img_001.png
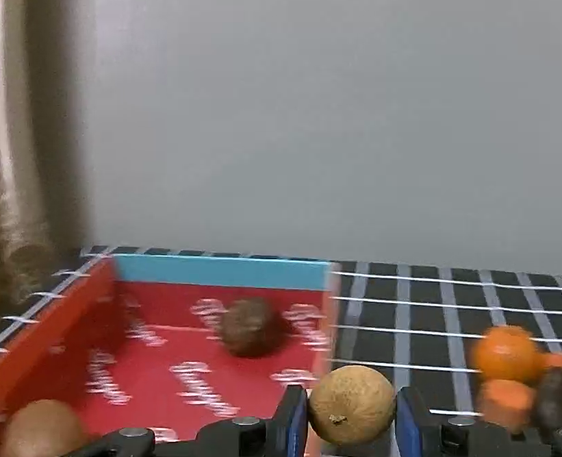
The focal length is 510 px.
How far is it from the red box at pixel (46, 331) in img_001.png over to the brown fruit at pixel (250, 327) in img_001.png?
12.9cm
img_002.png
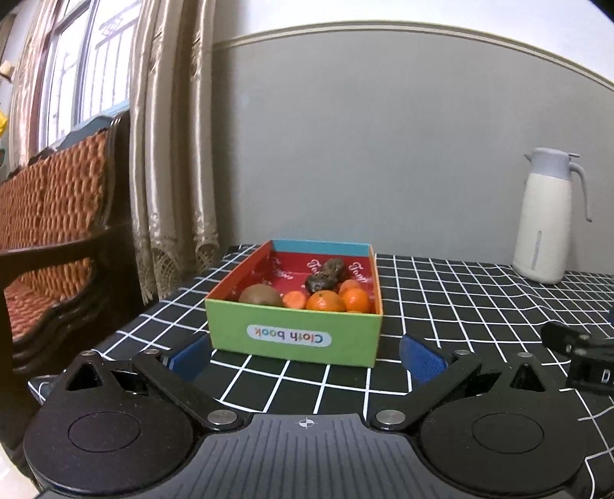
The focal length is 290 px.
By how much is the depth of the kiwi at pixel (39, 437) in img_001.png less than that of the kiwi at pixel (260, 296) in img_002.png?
10.4cm
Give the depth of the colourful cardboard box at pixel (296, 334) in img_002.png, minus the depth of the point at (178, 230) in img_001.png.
-33.0cm
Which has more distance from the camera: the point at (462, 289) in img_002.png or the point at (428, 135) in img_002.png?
the point at (428, 135) in img_002.png
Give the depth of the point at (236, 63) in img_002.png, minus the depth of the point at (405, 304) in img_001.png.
17.4cm
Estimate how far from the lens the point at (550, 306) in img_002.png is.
33.7cm
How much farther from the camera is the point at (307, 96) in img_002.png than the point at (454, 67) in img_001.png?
11.6cm
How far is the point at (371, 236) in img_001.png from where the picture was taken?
51.8cm
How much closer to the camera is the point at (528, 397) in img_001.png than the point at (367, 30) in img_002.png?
23.9cm
